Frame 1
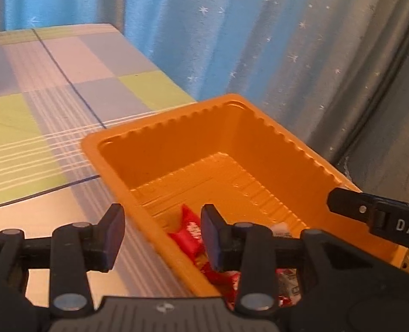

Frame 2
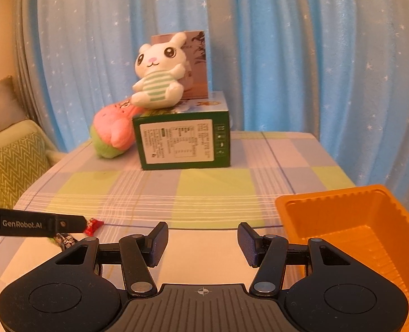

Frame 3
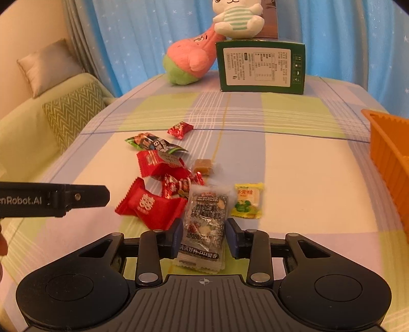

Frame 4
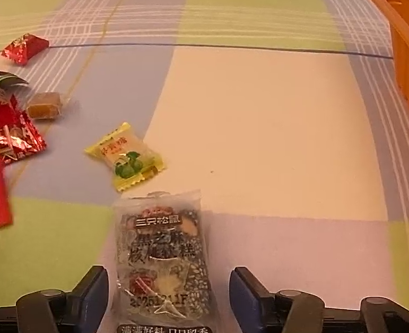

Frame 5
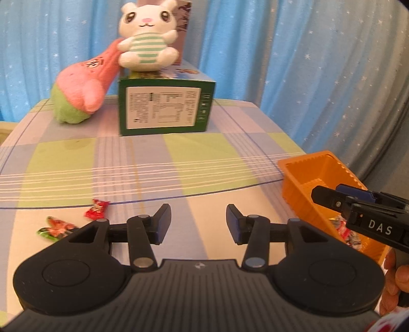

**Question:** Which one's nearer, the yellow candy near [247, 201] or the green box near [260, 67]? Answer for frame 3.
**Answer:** Pretty sure it's the yellow candy.

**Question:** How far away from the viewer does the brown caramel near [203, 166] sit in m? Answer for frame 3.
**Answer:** Somewhere near 0.236 metres.

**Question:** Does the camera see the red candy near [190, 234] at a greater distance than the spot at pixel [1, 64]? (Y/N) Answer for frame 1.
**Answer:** N

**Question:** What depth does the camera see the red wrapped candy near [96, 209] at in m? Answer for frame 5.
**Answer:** Maybe 0.234 metres.

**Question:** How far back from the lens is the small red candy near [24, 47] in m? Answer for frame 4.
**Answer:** Roughly 0.319 metres.

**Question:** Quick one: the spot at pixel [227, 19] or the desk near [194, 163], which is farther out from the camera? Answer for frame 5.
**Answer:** The spot at pixel [227, 19], by depth.

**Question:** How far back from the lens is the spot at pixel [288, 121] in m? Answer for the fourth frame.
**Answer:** Depth: 0.257 metres.

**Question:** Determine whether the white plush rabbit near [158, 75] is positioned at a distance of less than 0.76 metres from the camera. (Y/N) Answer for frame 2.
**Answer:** Y

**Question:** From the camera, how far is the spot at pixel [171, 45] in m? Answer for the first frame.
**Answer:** That's 0.789 metres.

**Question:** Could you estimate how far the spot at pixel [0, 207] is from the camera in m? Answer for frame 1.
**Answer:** Estimated at 0.250 metres.

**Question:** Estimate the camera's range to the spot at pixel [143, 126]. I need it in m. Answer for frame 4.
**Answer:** 0.257 metres, roughly.

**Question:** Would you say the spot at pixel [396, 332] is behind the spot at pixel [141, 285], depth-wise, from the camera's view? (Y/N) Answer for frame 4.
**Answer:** N

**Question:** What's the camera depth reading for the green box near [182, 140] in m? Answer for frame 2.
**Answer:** About 0.441 metres from the camera.

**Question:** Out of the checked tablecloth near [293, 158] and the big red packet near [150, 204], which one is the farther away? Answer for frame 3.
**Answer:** The checked tablecloth, it's more distant.

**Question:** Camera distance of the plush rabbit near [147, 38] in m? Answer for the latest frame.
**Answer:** Somewhere near 0.312 metres.

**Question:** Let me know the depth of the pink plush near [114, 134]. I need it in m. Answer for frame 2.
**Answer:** 0.478 metres, roughly.

